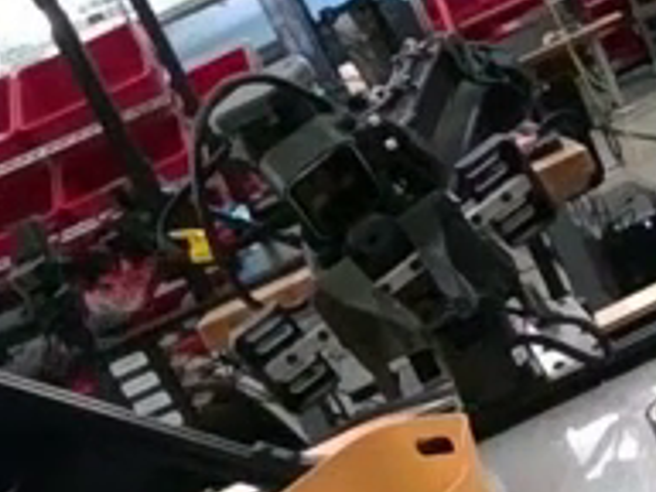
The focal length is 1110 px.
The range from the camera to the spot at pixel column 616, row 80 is 4.4 metres.
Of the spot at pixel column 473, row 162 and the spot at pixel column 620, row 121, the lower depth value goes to the spot at pixel column 473, row 162.
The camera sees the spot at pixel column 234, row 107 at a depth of 0.6 metres.
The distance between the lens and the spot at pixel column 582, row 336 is 0.7 metres.
